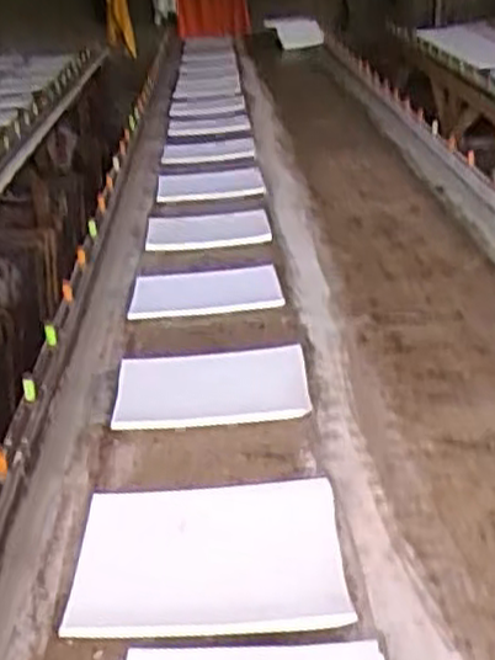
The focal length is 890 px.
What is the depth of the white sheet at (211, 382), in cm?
126.6
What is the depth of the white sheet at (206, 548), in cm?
92.0
